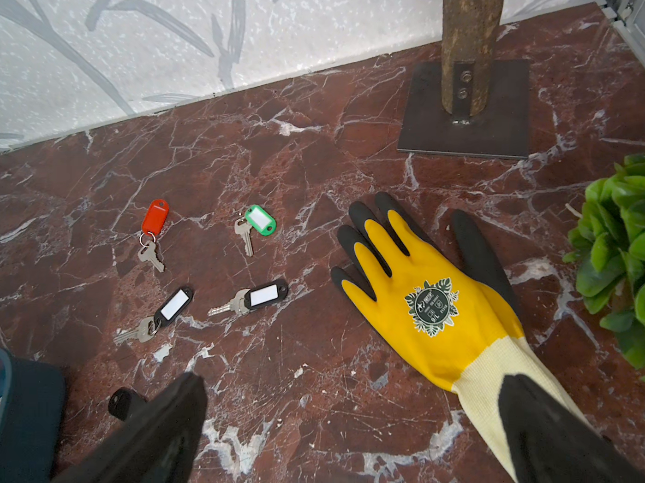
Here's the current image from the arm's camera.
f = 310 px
Which one's closer to my fingers, the red-tagged key at pixel column 156, row 213 or the yellow glove?
=> yellow glove
Along the viewing direction, how far away is the green-tagged key at pixel column 258, row 216, in mm? Number only.
=> 381
Must the end effector translate rightward to align with the green-tagged key at pixel column 258, row 216? (Y/N)
=> N
